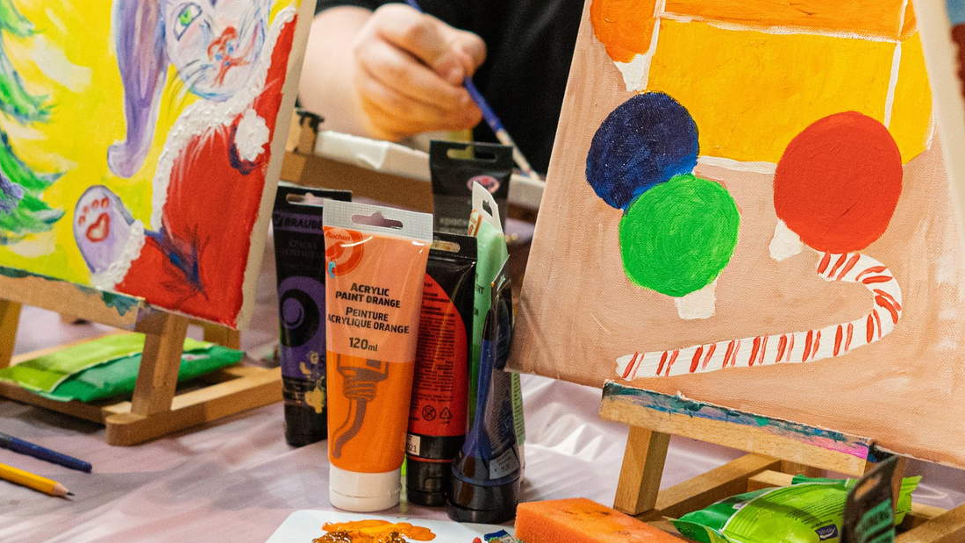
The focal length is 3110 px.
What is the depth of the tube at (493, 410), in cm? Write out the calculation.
Endpoints: (504, 269), (493, 523)
Real size ≈ 13.6 cm
Size in pixels = sqrt((504 - 493)^2 + (523 - 269)^2) = 254 px
Distance = focal length * real size / size in pixels = 3110 * 13.6 / 254 = 166.5 cm
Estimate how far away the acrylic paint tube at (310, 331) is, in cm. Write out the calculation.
Endpoints: (317, 188), (290, 445)
Real size ≈ 14.9 cm
Size in pixels = sqrt((317 - 290)^2 + (445 - 188)^2) = 258 px
Distance = focal length * real size / size in pixels = 3110 * 14.9 / 258 = 179.6 cm
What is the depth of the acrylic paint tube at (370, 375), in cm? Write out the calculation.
Endpoints: (372, 204), (372, 511)
Real size ≈ 16.7 cm
Size in pixels = 511 - 204 = 307 px
Distance = focal length * real size / size in pixels = 3110 * 16.7 / 307 = 169.2 cm
